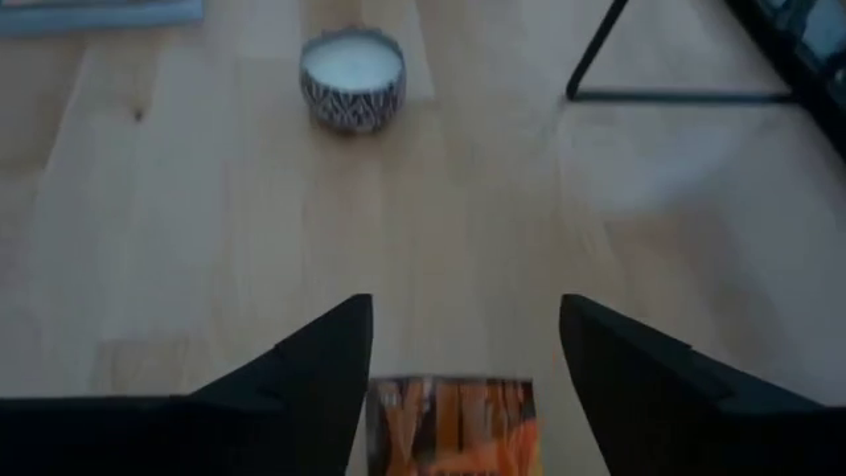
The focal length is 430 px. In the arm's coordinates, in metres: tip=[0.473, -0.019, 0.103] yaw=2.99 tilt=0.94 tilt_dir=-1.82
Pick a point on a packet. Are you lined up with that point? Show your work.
Packet: at (455, 422)
Spot straight below the gripper: (425, 390)
Offset right in the picture ≈ 0.013 m
Offset up in the picture ≈ -0.011 m
Picture right, in the arm's axes = (cos(yaw), sin(yaw)) = (cos(2.99), sin(2.99)) = (-0.989, 0.151)
Picture up, in the arm's axes = (-sin(yaw), cos(yaw)) = (-0.151, -0.989)
Move = offset right · picture right + offset up · picture up = 0.013 · (-0.989, 0.151) + (-0.011) · (-0.151, -0.989) = (-0.011, 0.013) m
New position = tip + move = (0.473, -0.019) + (-0.011, 0.013) = (0.462, -0.006) m
Length of the move = √((-0.011)² + 0.013²) = 0.017 m
Lined up (within 0.02 m)? 0.017 < 0.02, so yes
